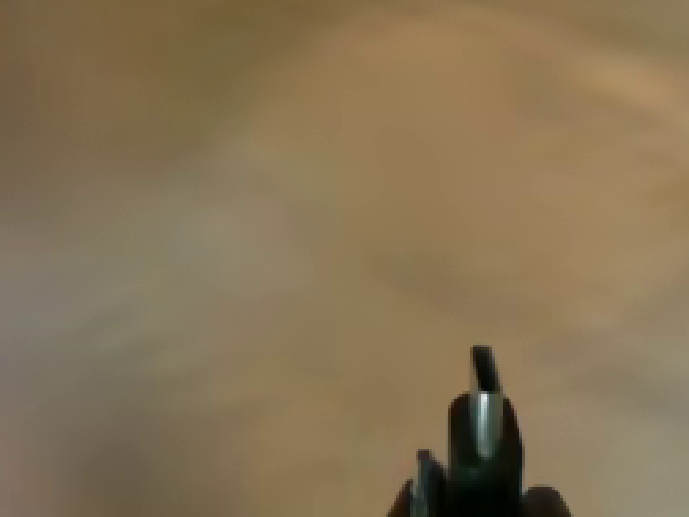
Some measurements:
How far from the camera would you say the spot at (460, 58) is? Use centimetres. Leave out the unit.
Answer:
22.5
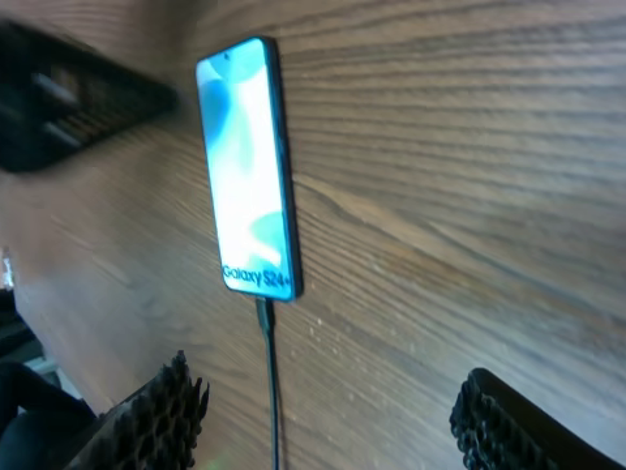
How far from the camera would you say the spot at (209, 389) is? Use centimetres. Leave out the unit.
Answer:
36.2
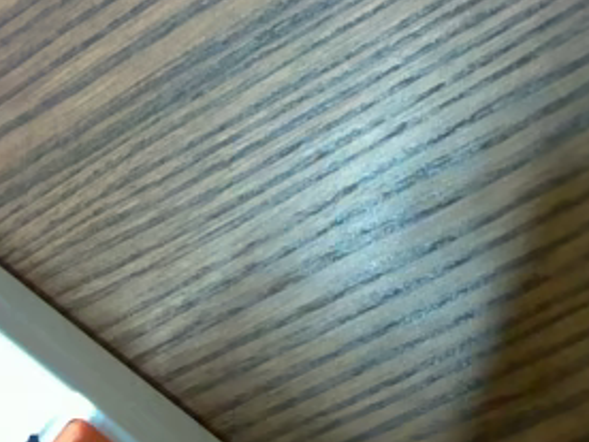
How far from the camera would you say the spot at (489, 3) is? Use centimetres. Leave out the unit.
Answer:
11.2
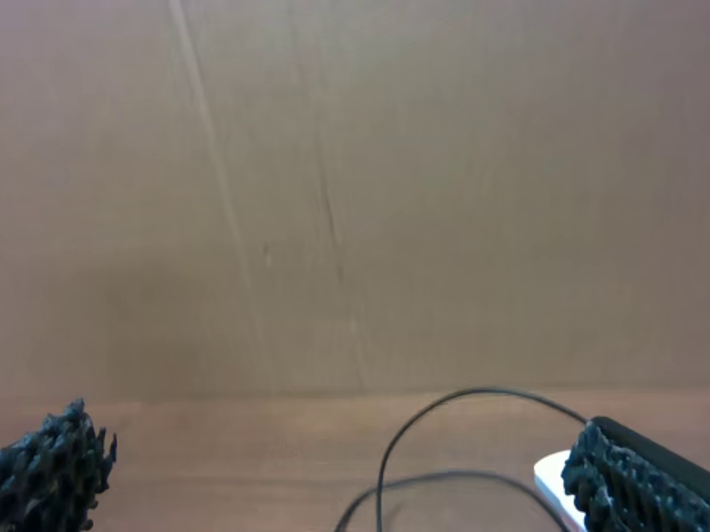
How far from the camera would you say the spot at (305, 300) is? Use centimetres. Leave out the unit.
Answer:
67.5
